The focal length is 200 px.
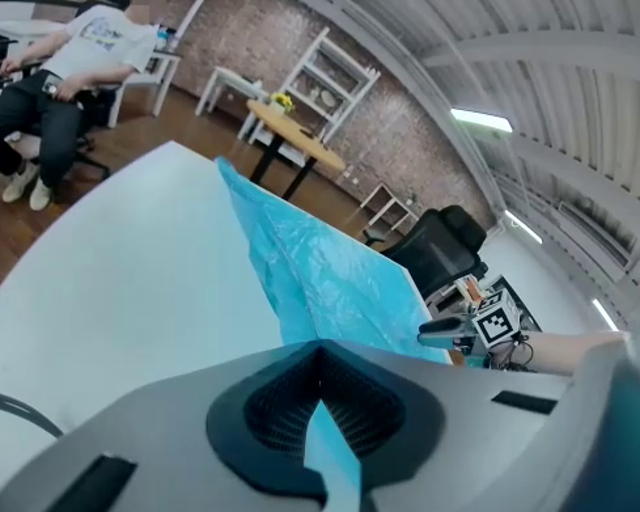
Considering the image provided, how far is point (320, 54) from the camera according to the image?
7.339 feet

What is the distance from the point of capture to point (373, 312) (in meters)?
0.394

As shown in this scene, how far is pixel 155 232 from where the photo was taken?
0.656 feet

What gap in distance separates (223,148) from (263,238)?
241.9cm

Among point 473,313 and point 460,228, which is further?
point 460,228

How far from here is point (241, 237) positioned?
293 millimetres

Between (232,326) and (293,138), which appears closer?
(232,326)

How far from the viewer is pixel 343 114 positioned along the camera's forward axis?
2.522m

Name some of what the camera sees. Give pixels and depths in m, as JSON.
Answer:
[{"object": "bag", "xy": [323, 275], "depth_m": 0.368}]

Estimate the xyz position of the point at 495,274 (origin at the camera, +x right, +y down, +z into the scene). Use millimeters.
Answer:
(4864, 605, 4464)

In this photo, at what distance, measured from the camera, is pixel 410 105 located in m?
2.904

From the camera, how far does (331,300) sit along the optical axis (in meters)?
0.338

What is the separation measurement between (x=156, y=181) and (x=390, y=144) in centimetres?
414.9

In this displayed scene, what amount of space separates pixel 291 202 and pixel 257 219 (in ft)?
6.607

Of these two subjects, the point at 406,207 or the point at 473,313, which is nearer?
the point at 473,313

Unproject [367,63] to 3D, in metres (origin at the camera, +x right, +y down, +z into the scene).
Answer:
(0.810, -3.213, 2.395)

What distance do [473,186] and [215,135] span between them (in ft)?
18.870

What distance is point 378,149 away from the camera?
3.485 metres
